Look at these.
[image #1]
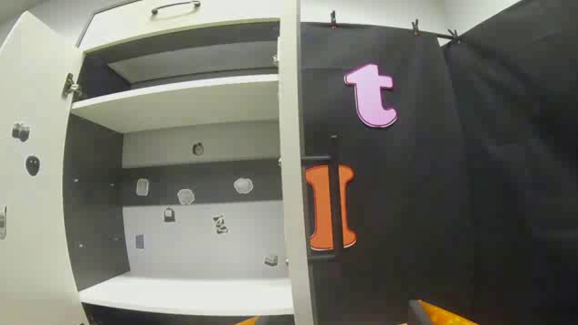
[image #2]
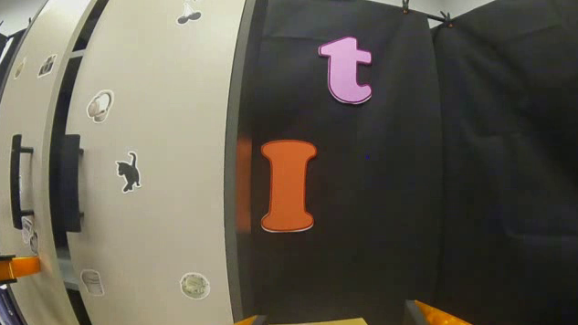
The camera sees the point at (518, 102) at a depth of 0.71 meters.
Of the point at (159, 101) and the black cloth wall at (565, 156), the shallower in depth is the point at (159, 101).
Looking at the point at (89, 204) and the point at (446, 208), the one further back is the point at (446, 208).
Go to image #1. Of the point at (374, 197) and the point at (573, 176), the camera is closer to the point at (573, 176).
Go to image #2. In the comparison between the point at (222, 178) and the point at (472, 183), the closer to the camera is the point at (222, 178).
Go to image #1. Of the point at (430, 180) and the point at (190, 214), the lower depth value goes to the point at (190, 214).
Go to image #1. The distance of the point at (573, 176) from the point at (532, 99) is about 0.34 meters.
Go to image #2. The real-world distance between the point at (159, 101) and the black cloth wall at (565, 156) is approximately 0.97 meters.
